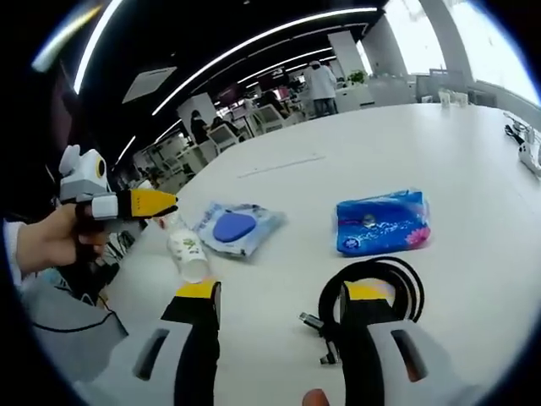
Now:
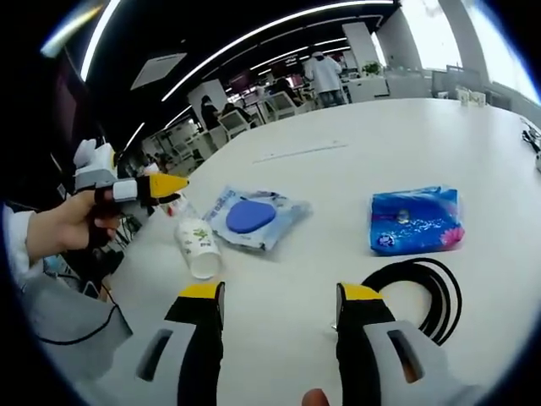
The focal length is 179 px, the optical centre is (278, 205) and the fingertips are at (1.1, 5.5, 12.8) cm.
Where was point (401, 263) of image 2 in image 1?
[364, 262]
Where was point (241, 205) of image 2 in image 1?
[226, 217]
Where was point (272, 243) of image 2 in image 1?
[251, 250]
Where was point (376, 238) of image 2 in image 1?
[343, 241]
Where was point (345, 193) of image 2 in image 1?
[318, 202]
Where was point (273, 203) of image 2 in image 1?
[254, 214]
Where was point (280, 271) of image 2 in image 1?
[259, 275]
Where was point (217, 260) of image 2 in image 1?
[205, 267]
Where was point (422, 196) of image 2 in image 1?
[387, 201]
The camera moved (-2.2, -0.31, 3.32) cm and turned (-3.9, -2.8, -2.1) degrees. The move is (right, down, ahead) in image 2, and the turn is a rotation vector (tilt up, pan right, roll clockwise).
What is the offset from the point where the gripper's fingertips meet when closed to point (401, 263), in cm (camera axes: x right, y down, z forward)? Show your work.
In image 1: (364, 262)
Lens distortion: too large to triangulate
Depth: about 14.7 cm
Right of the camera: about 12.9 cm
Down from the camera: about 6.0 cm
Offset = (right, down, depth) - fingertips = (12.9, 6.0, 14.7) - (1.1, 5.5, 12.8) = (11.8, 0.5, 1.9) cm
Is that point where the fingertips would close? no
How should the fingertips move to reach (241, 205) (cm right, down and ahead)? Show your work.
In image 1: (226, 217)
Lens distortion: small
Corrected for the turn = (226, 217) rotated by (3.9, 2.8, 2.1) degrees = (235, 203)
Parallax in x = 235 - 241 = -6 px, too small to triangulate
Depth: about 35.5 cm
Right of the camera: about -7.5 cm
Down from the camera: about 0.0 cm
Offset = (right, down, depth) - fingertips = (-7.5, 0.0, 35.5) - (1.1, 5.5, 12.8) = (-8.6, -5.5, 22.7) cm
Is that point where the fingertips would close? no
